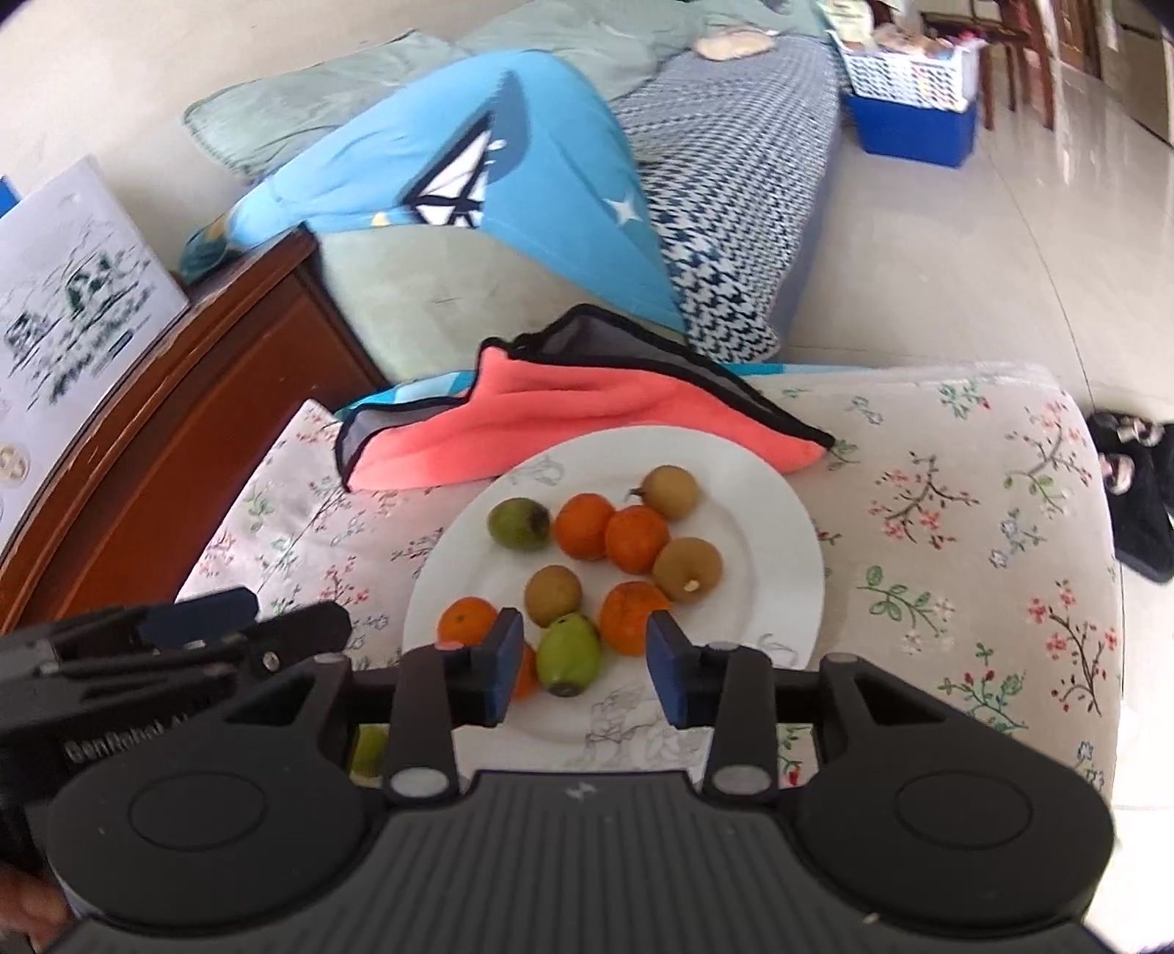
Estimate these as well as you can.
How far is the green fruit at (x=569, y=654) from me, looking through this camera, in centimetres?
21.5
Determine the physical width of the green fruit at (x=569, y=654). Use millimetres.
30
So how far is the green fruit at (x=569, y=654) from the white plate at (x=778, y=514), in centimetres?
11.2
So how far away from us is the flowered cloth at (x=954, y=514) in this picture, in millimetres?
214
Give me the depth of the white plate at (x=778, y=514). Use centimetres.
23.7
